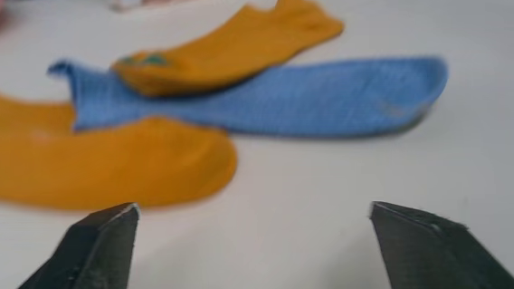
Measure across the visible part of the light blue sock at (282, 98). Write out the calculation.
True size ≈ 18.9 cm
Edges: (74, 101), (438, 96)
Size in pixels = sqrt((438 - 74)^2 + (101 - 96)^2) = 364 px
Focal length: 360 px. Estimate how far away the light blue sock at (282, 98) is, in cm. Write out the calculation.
Distance from the camera = focal length * true size / size in pixels = 360 * 18.9 / 364 = 18.7 cm
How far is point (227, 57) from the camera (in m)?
0.234
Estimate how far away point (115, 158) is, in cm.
15.4
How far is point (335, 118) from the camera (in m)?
0.179
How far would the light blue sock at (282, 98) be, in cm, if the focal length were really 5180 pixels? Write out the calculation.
Distance from the camera = focal length * true size / size in pixels = 5180 * 18.9 / 364 = 269.0 cm
